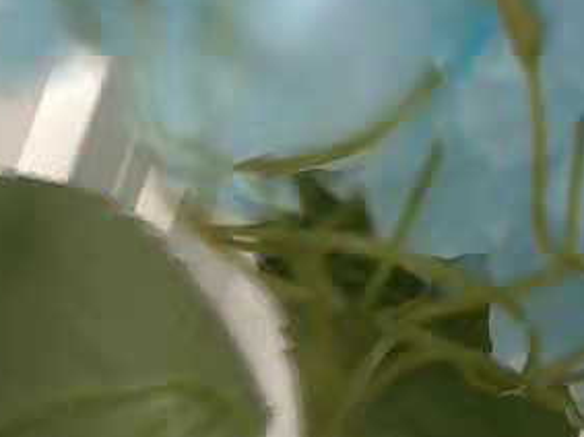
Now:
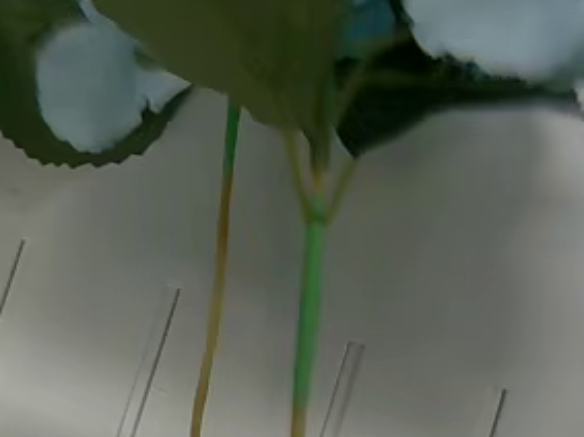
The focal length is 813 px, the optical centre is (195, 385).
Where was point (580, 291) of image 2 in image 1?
out of view
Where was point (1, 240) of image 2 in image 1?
out of view
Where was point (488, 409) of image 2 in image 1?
out of view
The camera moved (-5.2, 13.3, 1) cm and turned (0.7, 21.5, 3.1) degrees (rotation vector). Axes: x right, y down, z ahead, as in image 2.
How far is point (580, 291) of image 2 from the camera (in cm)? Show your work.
Match in image 1: out of view, so can't triangulate
Depth by eye: about 25.6 cm
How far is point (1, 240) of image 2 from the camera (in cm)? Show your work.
Match in image 1: out of view, so can't triangulate
Depth by eye: about 25.5 cm
